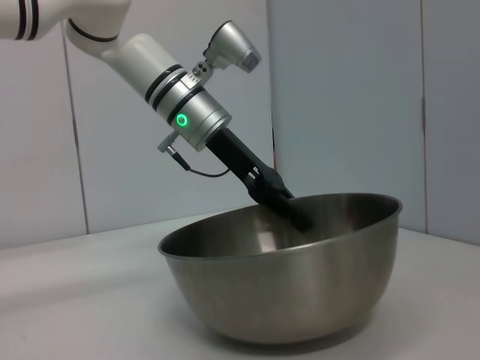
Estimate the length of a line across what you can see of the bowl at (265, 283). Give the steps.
True span ~ 17.2 cm
Opposite edges: (181, 291), (395, 252)
Apparent span = sqrt((395 - 181)**2 + (291 - 252)**2) = 218 px
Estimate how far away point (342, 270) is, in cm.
32.4
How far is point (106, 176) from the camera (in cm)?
83.0
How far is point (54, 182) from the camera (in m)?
0.790
